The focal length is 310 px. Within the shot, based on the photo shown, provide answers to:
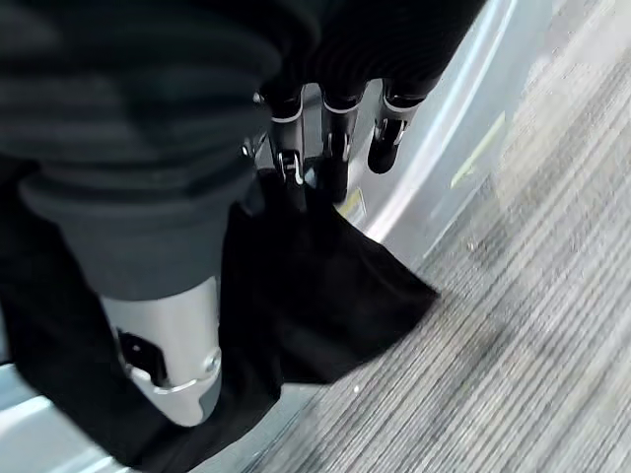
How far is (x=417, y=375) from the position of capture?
357mm

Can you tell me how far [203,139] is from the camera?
1.91 inches

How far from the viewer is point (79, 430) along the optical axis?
0.121 metres

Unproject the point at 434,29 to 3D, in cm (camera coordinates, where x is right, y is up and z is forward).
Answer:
(3.0, 5.0, 7.0)

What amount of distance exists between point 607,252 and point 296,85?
0.420 metres

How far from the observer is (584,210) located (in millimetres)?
366

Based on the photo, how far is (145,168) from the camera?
0.145 feet

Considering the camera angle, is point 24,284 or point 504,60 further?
point 504,60

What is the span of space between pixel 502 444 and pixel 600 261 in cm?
22.5

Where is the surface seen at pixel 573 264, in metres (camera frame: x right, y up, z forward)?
(0.306, -0.015, 0.349)

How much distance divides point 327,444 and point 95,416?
0.295 metres

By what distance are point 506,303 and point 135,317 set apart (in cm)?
40.1

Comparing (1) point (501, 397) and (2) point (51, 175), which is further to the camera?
(1) point (501, 397)

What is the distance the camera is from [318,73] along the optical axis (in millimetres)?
84

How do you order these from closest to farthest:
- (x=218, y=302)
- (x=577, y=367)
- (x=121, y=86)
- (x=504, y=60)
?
1. (x=121, y=86)
2. (x=218, y=302)
3. (x=504, y=60)
4. (x=577, y=367)

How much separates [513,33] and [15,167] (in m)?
0.256

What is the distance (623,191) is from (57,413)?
545 mm

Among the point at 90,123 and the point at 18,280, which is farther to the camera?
the point at 18,280

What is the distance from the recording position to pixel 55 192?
43 mm

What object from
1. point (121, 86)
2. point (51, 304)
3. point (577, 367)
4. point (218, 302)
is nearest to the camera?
point (121, 86)

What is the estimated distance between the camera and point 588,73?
0.430 m

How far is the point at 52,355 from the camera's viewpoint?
0.131 m

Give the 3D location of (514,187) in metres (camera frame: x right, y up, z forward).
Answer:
(0.274, 0.082, 0.401)
